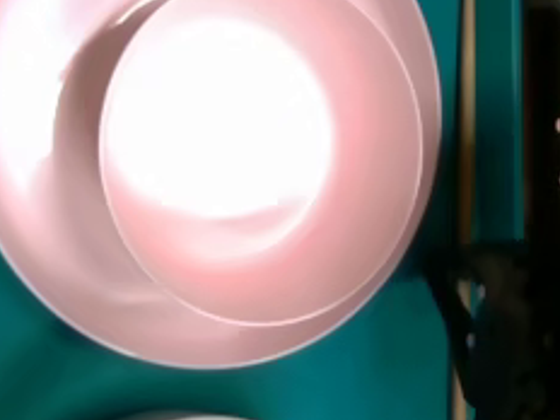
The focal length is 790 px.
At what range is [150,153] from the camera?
11.62 inches

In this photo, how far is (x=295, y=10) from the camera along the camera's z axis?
28.7cm

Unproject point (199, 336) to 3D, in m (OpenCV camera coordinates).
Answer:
(-0.030, 0.048, 0.297)

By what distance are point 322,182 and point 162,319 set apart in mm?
86

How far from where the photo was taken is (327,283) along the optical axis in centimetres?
29.8

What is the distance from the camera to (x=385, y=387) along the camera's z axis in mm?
357

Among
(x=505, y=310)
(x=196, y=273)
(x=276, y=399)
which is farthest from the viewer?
(x=276, y=399)

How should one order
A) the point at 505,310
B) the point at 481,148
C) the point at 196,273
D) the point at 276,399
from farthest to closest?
1. the point at 481,148
2. the point at 276,399
3. the point at 196,273
4. the point at 505,310

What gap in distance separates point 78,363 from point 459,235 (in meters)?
0.18

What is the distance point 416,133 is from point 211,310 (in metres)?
0.10

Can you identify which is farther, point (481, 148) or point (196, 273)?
point (481, 148)

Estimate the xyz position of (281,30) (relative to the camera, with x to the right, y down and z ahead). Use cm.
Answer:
(0.1, -6.7, 29.9)

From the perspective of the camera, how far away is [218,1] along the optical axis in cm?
27.7

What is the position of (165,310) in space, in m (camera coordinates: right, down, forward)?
(-0.042, 0.037, 0.294)

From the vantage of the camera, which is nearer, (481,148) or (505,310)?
(505,310)

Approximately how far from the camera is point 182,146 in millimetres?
300

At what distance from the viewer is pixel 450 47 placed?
357 mm

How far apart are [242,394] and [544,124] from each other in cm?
19.3

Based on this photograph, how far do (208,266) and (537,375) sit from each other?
12.7 centimetres

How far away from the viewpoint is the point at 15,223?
27.0 centimetres

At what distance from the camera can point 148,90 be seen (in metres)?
0.29

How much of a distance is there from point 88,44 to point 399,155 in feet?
0.39
